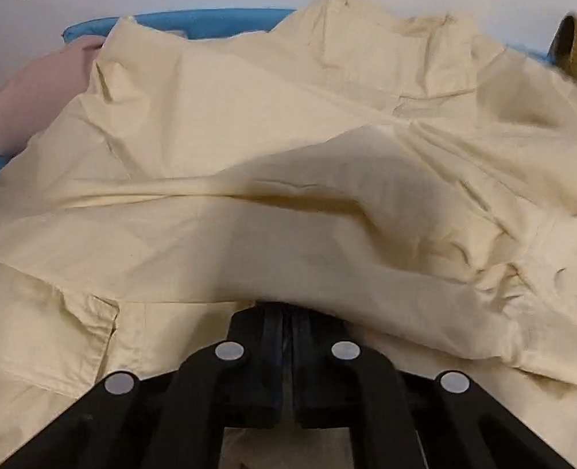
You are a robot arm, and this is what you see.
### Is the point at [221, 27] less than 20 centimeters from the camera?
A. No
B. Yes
A

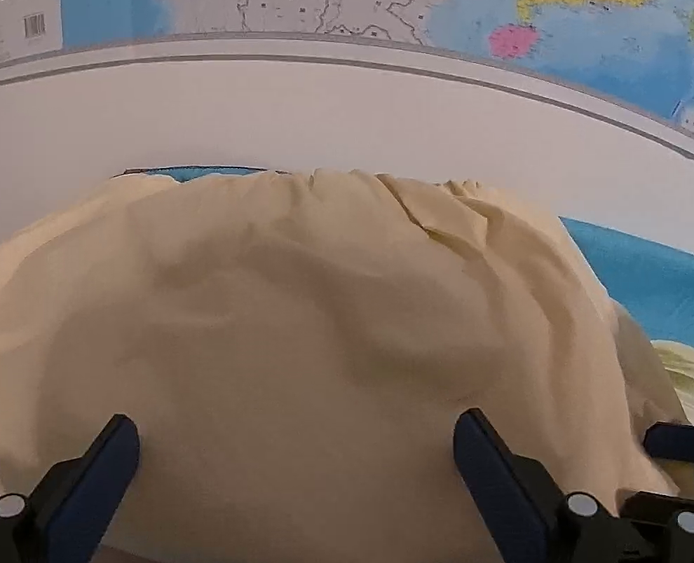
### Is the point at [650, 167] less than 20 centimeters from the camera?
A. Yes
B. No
B

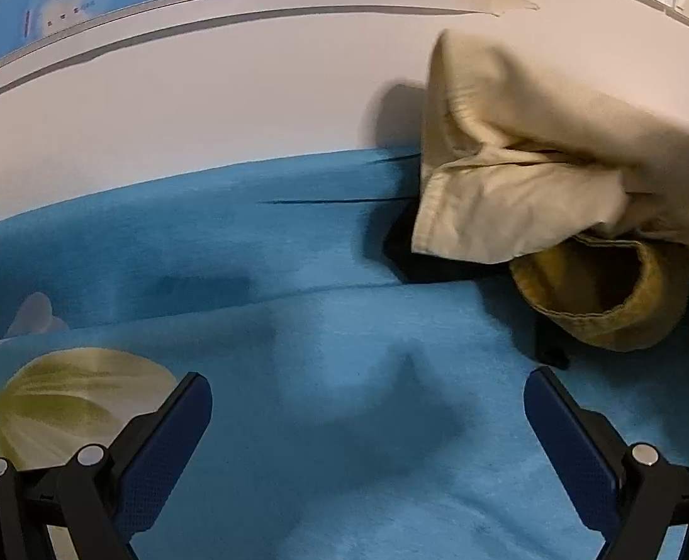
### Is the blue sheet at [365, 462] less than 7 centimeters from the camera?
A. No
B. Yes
A

